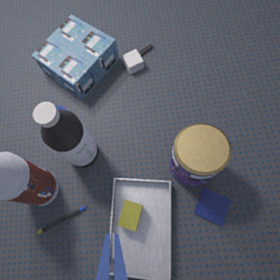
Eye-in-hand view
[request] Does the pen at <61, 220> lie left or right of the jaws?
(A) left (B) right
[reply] (A)
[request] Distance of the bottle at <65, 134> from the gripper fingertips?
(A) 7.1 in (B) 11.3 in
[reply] (A)
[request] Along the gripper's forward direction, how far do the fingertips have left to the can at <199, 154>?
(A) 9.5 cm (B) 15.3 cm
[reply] (B)
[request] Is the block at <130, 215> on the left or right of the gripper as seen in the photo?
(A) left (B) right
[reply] (B)
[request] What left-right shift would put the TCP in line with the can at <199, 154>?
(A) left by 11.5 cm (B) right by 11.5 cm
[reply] (B)
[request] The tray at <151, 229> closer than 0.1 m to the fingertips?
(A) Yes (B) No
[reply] (B)
